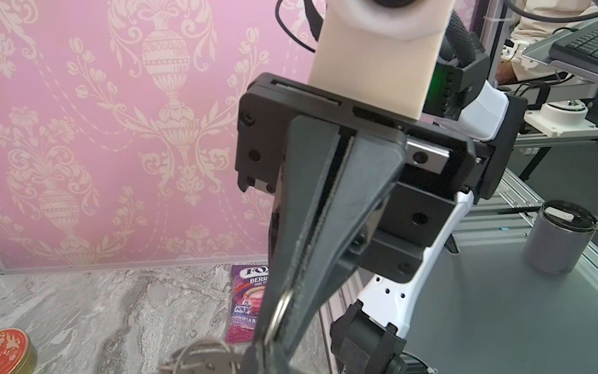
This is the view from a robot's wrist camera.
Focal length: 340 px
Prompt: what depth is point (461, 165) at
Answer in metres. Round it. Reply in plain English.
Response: Roughly 0.15 m from the viewpoint.

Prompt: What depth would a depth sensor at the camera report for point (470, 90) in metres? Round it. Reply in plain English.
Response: It's roughly 0.26 m from the lens.

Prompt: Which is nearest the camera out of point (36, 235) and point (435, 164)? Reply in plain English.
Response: Should be point (435, 164).

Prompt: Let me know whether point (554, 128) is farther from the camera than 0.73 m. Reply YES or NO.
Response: YES

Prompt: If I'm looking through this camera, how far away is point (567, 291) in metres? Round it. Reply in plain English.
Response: Approximately 0.69 m.

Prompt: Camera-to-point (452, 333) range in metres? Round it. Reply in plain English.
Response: Approximately 0.62 m.

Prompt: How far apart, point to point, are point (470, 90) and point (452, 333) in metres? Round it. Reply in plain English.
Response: About 0.48 m.

